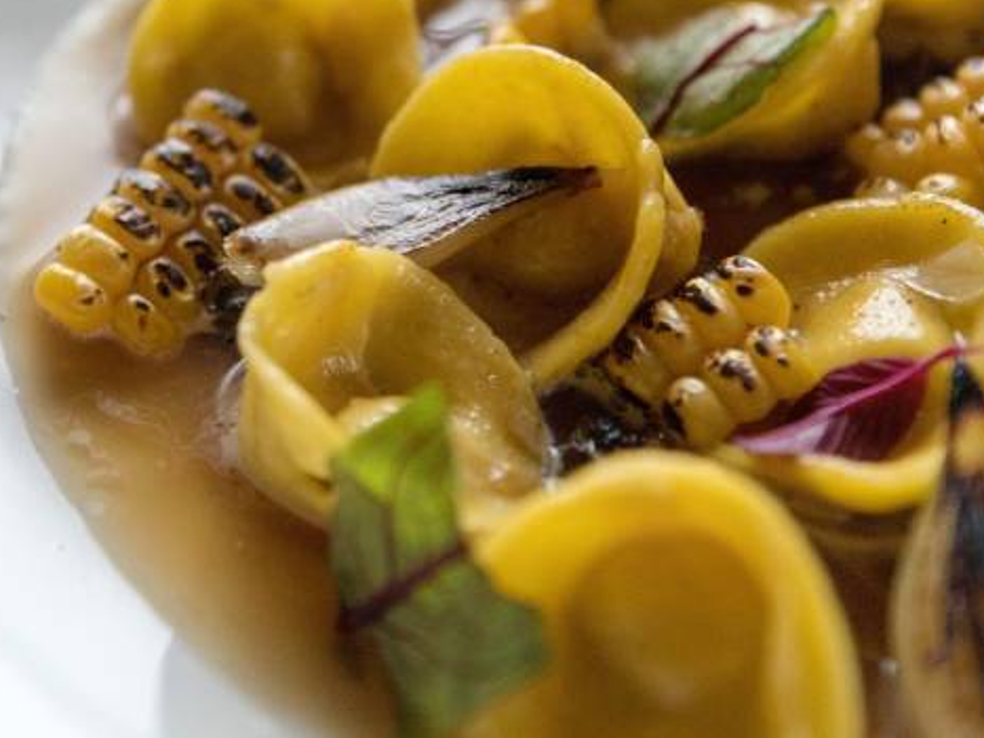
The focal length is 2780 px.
Q: Range to the herb garnish at x=717, y=66 (millimeters)? Roughly is fine. Digits only.
A: 349
Q: What's the depth of the point at x=239, y=270 in this frame (millimeters)? Roughly is fine. Digits only.
A: 325
Q: What depth does the camera see the point at x=106, y=93 at (millimeters)? Roughly is fine. Digits only.
A: 370
